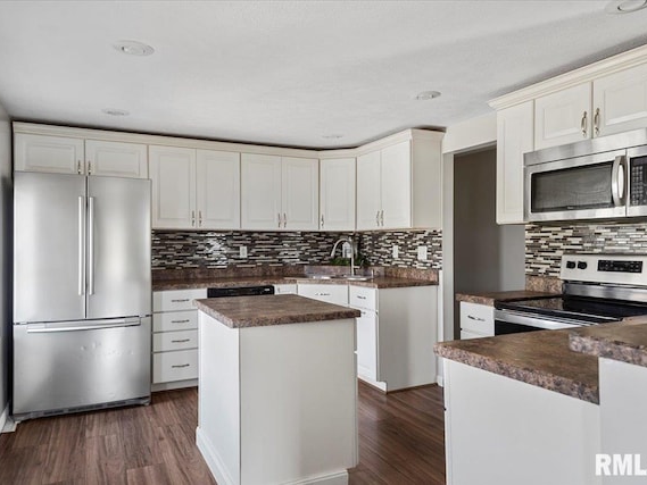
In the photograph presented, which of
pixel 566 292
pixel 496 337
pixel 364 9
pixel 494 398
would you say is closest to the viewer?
pixel 494 398

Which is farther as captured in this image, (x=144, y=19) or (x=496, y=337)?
(x=144, y=19)

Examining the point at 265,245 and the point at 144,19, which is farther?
the point at 265,245

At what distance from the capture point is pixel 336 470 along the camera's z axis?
2342 mm

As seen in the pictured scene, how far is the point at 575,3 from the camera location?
1.97m

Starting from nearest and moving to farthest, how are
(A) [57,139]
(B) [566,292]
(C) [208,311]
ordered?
(C) [208,311]
(B) [566,292]
(A) [57,139]

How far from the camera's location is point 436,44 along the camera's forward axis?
7.76 feet

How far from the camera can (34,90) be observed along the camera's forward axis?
9.96ft

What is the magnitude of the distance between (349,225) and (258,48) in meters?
2.56

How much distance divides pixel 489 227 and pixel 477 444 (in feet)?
12.6

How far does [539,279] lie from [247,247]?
2780 mm

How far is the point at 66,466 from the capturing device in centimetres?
264

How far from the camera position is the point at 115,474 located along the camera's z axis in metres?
2.54

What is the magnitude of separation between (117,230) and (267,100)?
1.47 m

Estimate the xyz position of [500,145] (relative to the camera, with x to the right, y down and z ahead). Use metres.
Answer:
(1.18, -0.64, 3.16)

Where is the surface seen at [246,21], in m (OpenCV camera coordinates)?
(-0.34, -0.97, 2.09)

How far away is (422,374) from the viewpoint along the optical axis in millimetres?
4065

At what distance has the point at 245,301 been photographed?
2.68 meters

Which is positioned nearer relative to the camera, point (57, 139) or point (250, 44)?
point (250, 44)

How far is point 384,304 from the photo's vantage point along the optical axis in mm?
3900

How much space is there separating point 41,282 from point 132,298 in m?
0.61

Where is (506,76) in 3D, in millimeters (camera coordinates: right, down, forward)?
(1083, -982, 2817)

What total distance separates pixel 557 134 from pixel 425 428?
2.01 meters
